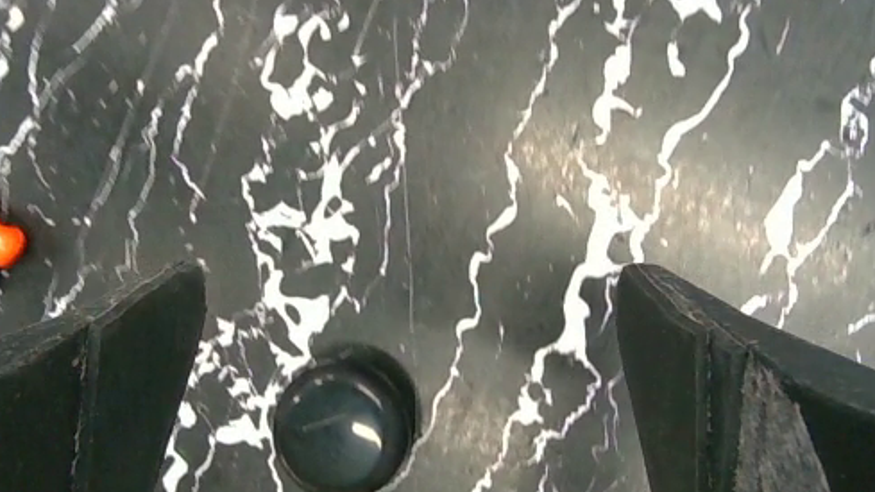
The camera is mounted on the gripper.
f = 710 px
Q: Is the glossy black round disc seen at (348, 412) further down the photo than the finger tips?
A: Yes.
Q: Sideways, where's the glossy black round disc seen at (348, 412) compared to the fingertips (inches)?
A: Just about 1.0 in left.
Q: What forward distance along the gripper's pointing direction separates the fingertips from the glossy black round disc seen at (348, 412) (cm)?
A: 1.4 cm more.
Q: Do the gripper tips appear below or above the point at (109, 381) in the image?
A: The gripper tips appear above the point at (109, 381) in the image.
